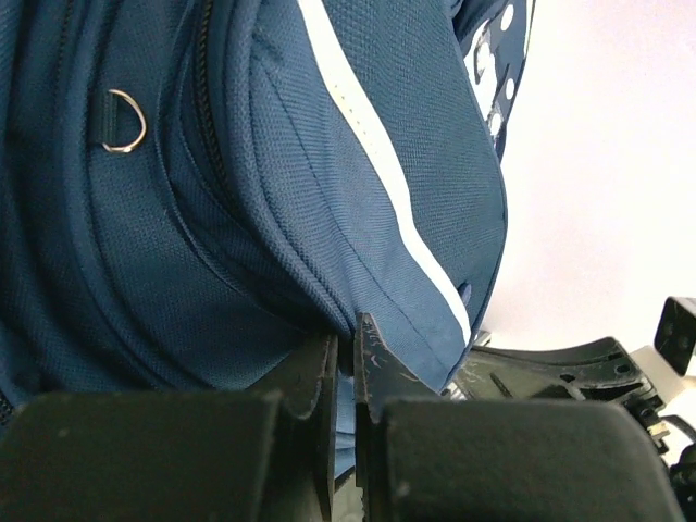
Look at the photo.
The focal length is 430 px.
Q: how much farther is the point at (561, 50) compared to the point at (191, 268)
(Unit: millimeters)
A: 532 mm
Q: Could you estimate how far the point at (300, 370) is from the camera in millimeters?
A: 90 mm
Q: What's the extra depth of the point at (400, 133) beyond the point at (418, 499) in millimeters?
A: 107 mm
